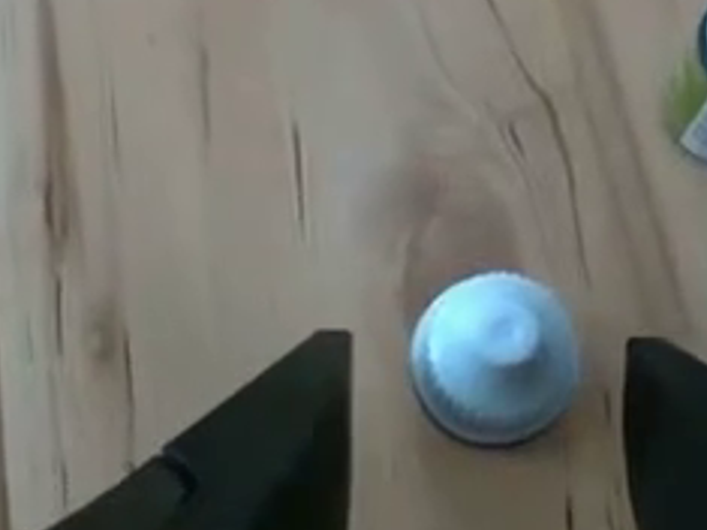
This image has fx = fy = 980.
| further back: the point at (46, 100) or the point at (287, 492) | The point at (46, 100) |
| the point at (588, 70) distance from viewpoint | 142 mm |
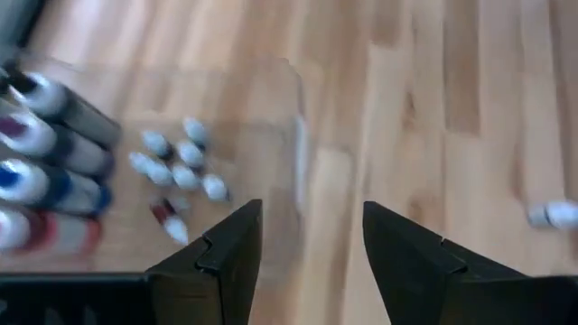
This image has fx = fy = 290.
| further back: the point at (474, 23) or the point at (379, 234) | The point at (474, 23) |
| the point at (362, 59) distance from viewpoint | 351 mm |
